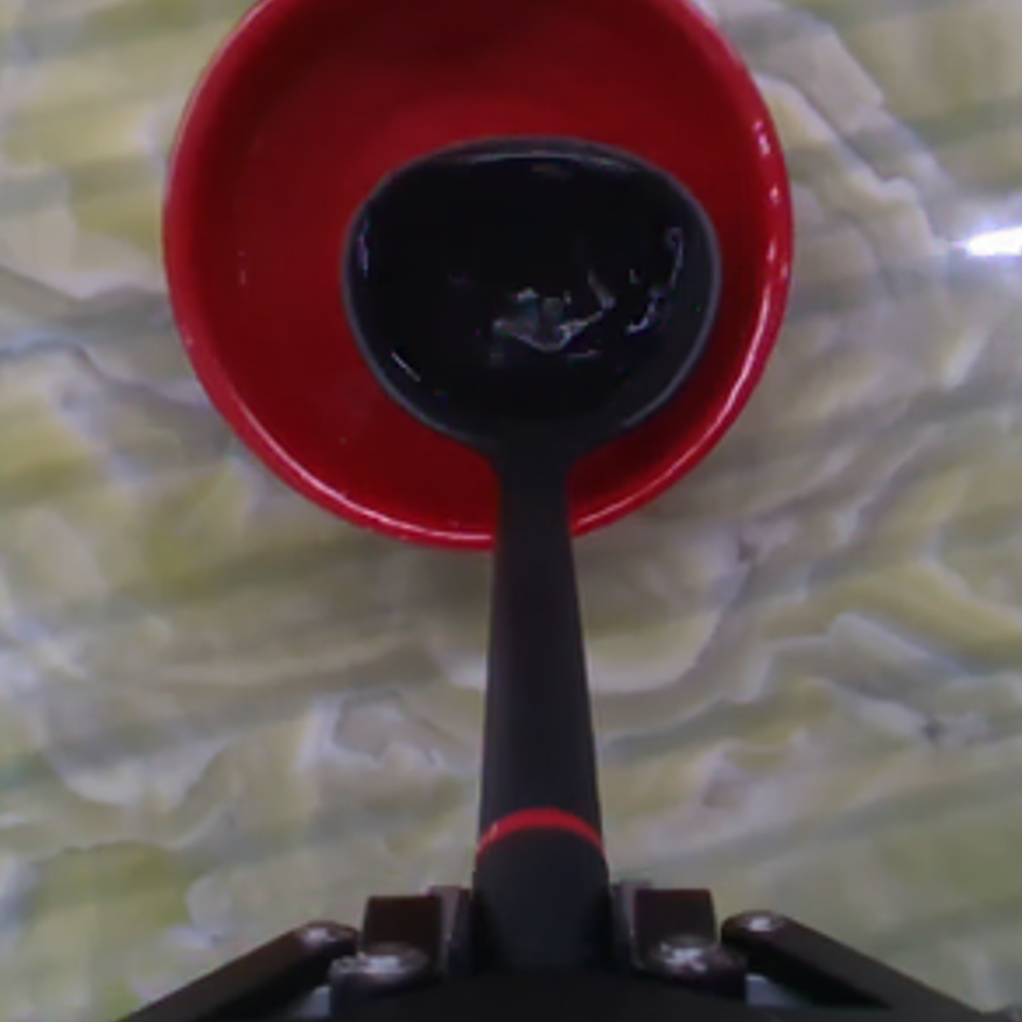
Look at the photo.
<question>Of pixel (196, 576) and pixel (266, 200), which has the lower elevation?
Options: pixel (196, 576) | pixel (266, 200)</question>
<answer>pixel (196, 576)</answer>
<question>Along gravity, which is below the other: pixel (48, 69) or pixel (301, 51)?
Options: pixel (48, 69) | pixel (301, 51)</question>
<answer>pixel (48, 69)</answer>
